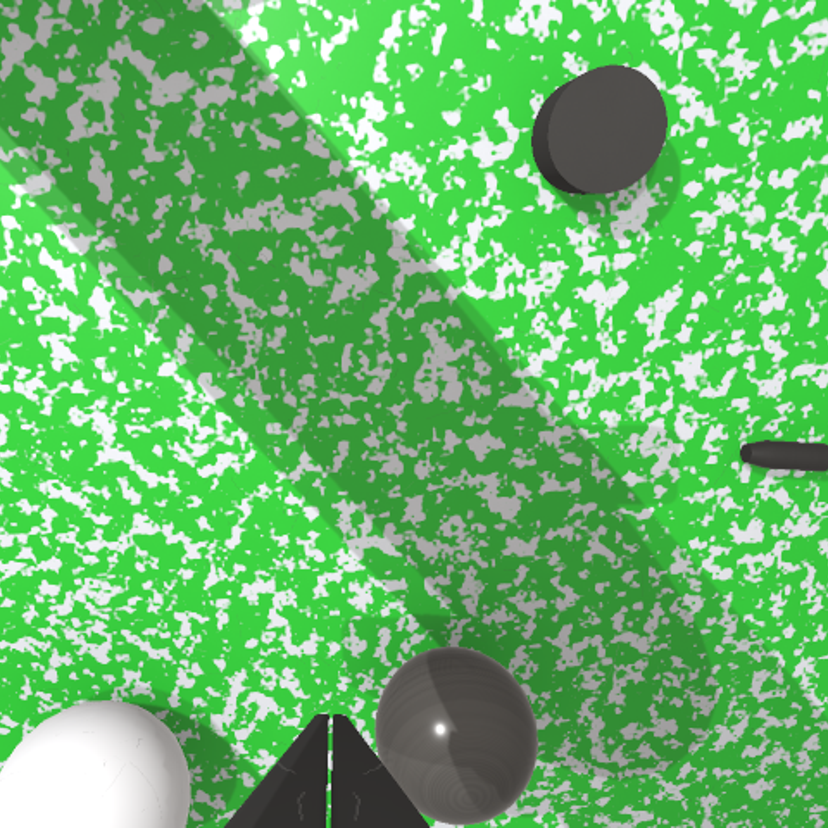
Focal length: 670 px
TCP lateral offset to the cap @ <599, 131>: Right: 8 centimetres
fingers to the cap @ <599, 131> forward along the tool axis: 5 centimetres
left-right and up-down from the gripper axis to the ball @ <94, 773>: Left: 8 centimetres, down: 5 centimetres
